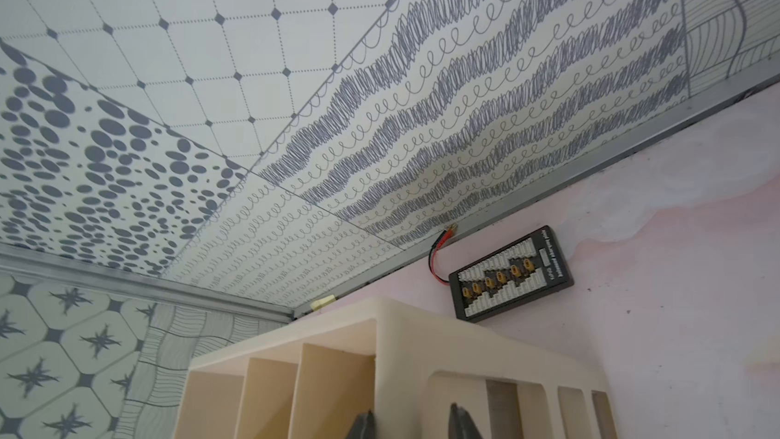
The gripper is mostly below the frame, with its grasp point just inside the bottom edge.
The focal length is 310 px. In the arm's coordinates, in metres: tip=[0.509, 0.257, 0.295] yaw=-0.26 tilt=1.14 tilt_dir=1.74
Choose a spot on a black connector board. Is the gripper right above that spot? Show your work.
Black connector board: pixel (512, 274)
Going straight down, the gripper lands at: (615, 437)
Offset right in the picture ≈ -0.062 m
Offset up in the picture ≈ 0.157 m
Picture right, in the arm's axes = (cos(yaw), sin(yaw)) = (cos(-0.26), sin(-0.26)) = (0.966, -0.257)
Picture up, in the arm's axes = (-sin(yaw), cos(yaw)) = (0.257, 0.966)
Move = offset right * picture right + offset up * picture up = -0.062 * (0.966, -0.257) + 0.157 * (0.257, 0.966) = (-0.020, 0.168) m
Target = tip + move = (0.509, 0.257) + (-0.020, 0.168) = (0.489, 0.425) m
Distance to move = sqrt((-0.020)^2 + 0.168^2) = 0.169 m
Lined up (within 0.02 m)? 0.169 >= 0.02, so no
